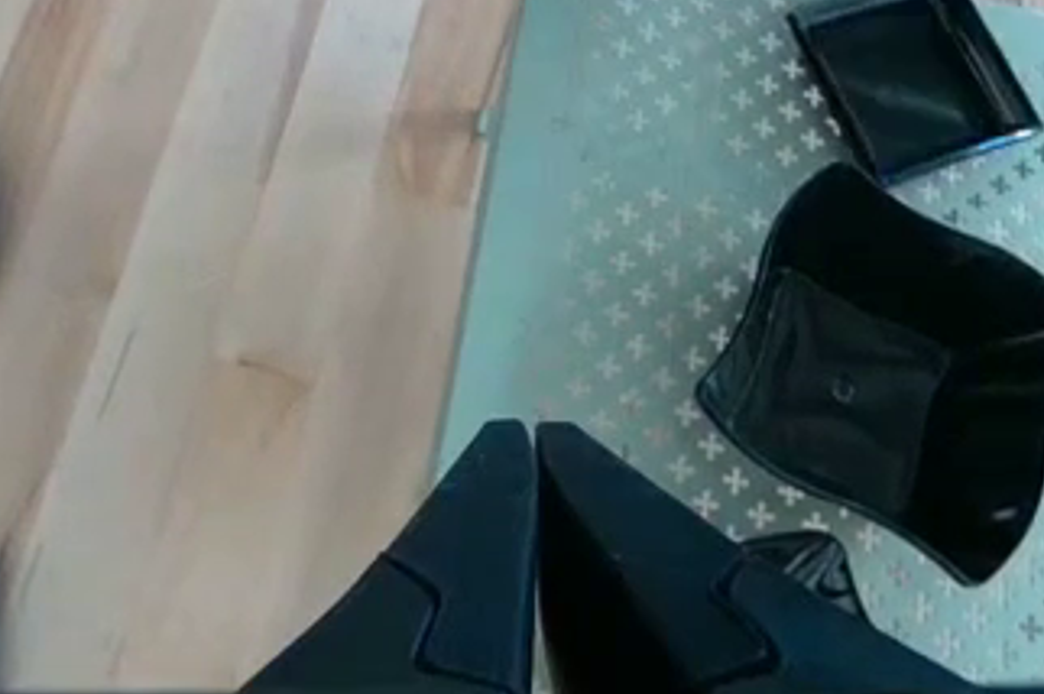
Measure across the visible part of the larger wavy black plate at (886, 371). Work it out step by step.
Actual size ~ 8.1 cm
Edge pixels: (832, 500), (977, 239)
Size in the image = sqrt((977 - 832)**2 + (500 - 239)**2) = 299 px
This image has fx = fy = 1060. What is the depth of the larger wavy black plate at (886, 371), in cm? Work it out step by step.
Depth = focal length * actual size / size in the image = 1060 * 8.1 / 299 = 28.7 cm
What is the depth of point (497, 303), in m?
0.295
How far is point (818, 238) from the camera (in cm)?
29.1
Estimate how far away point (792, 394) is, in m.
0.287
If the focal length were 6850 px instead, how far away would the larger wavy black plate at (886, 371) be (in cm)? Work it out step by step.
Depth = focal length * actual size / size in the image = 6850 * 8.1 / 299 = 185.6 cm
